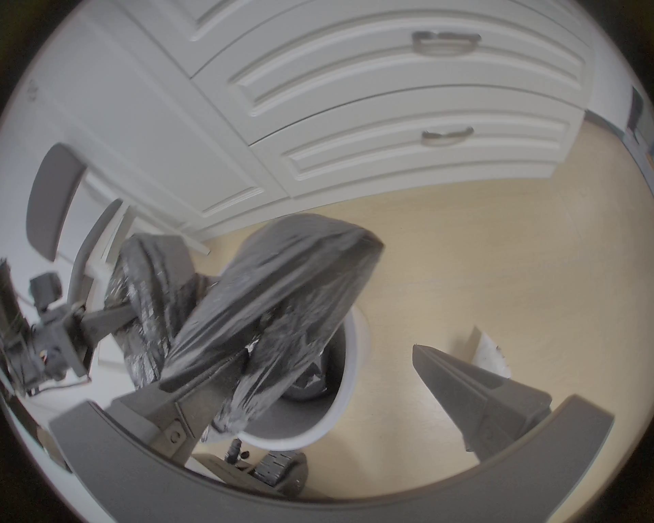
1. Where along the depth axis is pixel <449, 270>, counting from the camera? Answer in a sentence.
The camera is separated from pixel <449, 270> by 32.9 centimetres.
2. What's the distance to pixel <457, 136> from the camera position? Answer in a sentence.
Looking through the camera, pixel <457, 136> is about 26.0 centimetres away.
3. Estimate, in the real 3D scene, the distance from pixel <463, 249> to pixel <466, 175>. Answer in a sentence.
The actual distance between pixel <463, 249> and pixel <466, 175> is close to 20.7 centimetres.
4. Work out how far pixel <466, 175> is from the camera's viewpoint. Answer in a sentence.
Seen from the camera, pixel <466, 175> lies at a depth of 35.3 centimetres.
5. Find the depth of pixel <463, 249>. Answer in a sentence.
From the viewpoint of this photo, pixel <463, 249> is 33.0 centimetres away.
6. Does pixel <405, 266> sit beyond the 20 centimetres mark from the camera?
yes
